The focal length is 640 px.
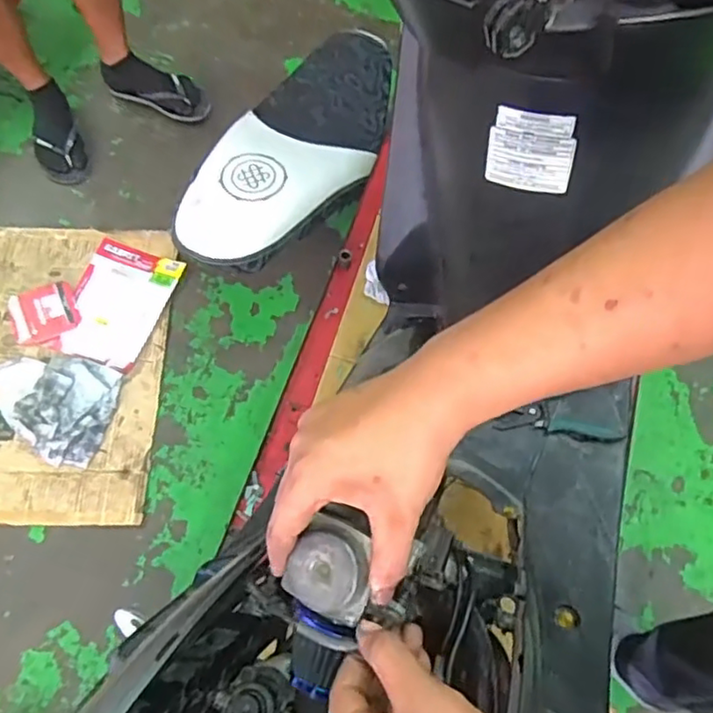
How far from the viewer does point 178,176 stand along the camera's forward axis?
1587 millimetres

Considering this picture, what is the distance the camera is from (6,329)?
4.242 ft

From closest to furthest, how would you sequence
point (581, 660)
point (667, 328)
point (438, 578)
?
1. point (667, 328)
2. point (438, 578)
3. point (581, 660)

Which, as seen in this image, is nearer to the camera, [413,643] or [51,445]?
[413,643]

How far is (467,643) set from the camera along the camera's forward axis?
47.6 cm

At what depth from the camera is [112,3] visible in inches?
54.20

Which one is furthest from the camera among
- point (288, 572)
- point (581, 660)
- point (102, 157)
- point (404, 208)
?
point (102, 157)

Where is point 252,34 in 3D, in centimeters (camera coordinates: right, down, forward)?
(-27.0, -83.6, 166.9)

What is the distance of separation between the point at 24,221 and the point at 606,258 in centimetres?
142.0

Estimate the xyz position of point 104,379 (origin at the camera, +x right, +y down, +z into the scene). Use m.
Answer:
(-0.488, 0.045, 1.241)

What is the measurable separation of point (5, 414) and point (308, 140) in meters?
0.781

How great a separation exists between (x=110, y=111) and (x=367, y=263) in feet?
2.728

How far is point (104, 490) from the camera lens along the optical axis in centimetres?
115.8

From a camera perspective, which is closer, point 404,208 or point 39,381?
point 404,208

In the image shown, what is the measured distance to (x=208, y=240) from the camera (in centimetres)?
106.9

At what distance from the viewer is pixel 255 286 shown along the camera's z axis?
1355 millimetres

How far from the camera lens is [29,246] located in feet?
4.546

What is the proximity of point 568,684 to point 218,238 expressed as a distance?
817mm

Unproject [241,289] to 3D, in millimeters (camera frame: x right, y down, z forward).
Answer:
(-241, -142, 1351)

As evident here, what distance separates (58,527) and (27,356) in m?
0.354

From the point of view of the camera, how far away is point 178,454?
3.921 feet

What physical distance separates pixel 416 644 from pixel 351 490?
12.1cm

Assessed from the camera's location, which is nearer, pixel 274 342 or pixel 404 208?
pixel 404 208
